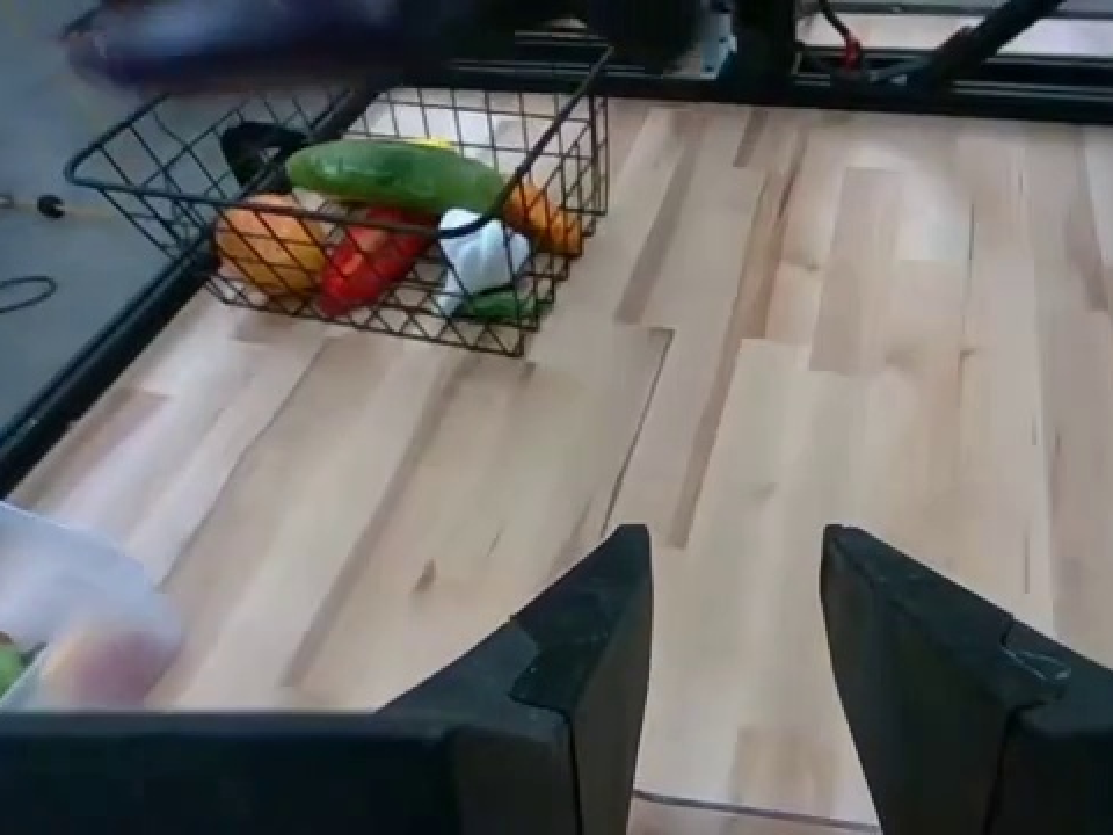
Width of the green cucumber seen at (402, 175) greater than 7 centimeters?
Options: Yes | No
No

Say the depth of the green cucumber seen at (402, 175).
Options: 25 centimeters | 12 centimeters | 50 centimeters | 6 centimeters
50 centimeters

